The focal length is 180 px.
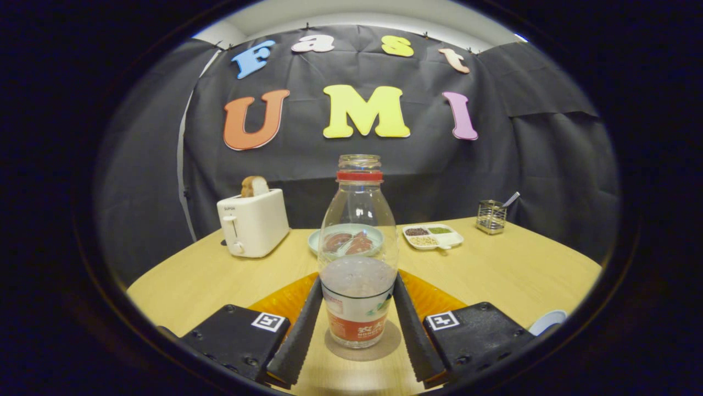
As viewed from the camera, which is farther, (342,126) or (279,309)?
(342,126)

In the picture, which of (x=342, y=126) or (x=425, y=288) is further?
(x=342, y=126)

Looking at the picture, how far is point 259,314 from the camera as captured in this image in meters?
0.065

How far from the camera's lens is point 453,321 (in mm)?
57

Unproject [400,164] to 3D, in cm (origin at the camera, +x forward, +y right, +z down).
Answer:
(65.3, 16.6, -17.5)

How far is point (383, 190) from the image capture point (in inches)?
25.86

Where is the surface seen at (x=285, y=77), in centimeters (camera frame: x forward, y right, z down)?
(57.5, -32.8, -67.3)

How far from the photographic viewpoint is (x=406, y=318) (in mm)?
79

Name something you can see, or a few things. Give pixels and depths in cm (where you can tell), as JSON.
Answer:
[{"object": "bottle", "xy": [358, 258], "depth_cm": 10.0}, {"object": "coaster", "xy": [362, 347]}]

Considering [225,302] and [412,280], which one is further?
[225,302]

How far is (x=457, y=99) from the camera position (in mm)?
656

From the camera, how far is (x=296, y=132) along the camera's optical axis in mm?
609

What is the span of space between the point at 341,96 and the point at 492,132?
817 mm

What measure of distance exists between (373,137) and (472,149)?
1.604 feet

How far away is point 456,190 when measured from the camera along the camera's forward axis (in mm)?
703

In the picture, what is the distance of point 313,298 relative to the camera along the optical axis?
10.1 cm

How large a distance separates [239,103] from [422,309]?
0.956 m

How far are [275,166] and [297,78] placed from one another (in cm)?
49.1
